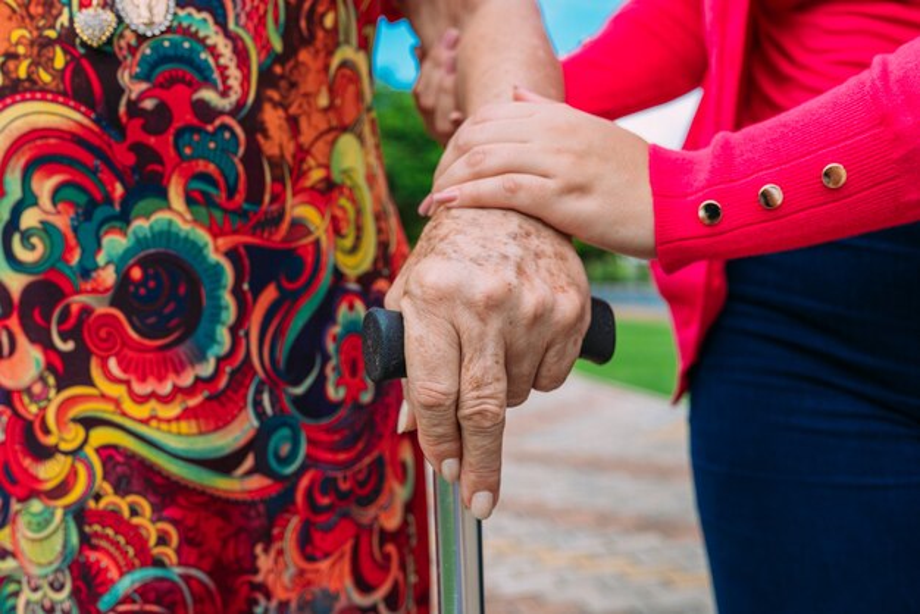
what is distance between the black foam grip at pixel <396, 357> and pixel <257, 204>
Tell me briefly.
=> Roughly 15.9cm in a straight line.
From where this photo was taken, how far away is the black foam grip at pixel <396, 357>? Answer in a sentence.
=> That's 72.9cm.
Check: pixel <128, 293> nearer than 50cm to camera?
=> Nope
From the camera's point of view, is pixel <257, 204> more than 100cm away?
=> Nope
